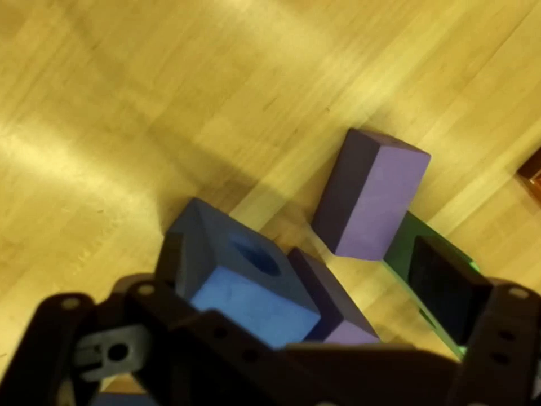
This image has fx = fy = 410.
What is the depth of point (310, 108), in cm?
25.8
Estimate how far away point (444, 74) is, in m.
0.270
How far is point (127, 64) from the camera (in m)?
0.223
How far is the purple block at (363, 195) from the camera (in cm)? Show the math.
Real span: about 5.3 cm
Edge pixels: (328, 180), (405, 214)
Span in the image = sqrt((405 - 328)^2 + (214 - 180)^2) = 84 px
Depth = focal length * real span / span in the image = 410 * 5.3 / 84 = 25.9 cm
